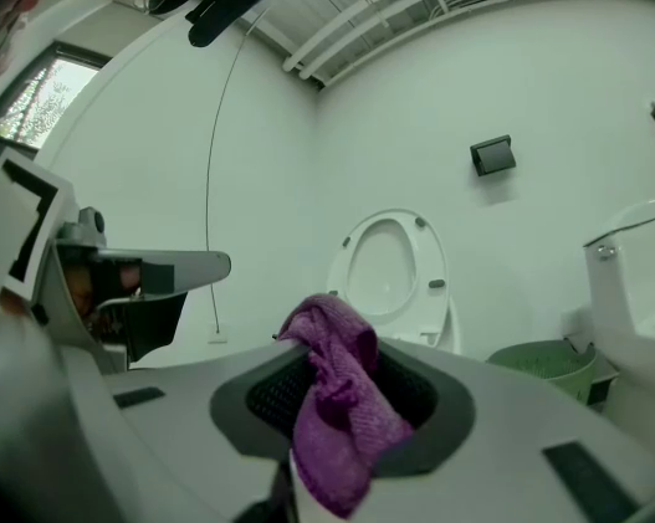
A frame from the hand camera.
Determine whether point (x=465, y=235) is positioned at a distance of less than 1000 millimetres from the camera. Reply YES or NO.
YES
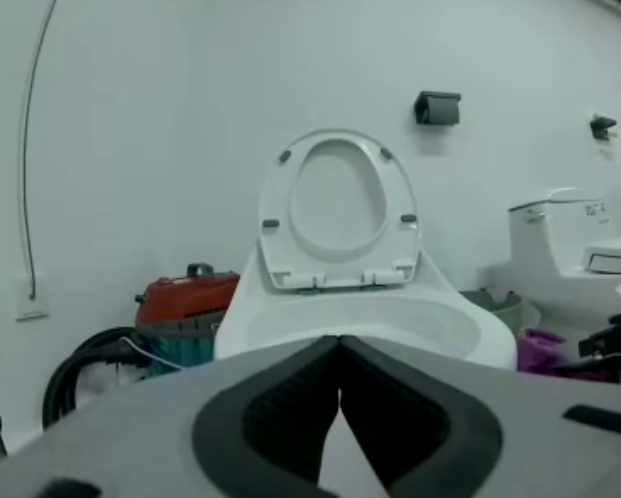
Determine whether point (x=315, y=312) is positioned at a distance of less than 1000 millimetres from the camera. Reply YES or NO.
YES
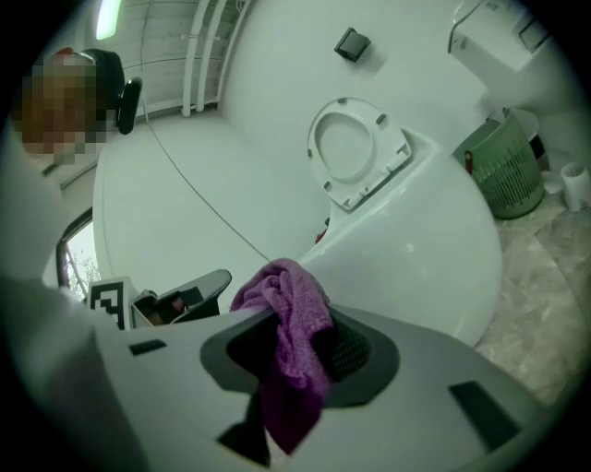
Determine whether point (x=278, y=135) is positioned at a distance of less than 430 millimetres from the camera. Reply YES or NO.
NO
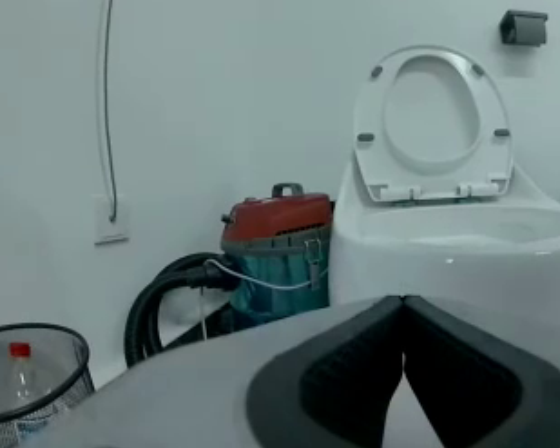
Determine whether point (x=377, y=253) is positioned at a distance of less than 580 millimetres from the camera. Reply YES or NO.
YES
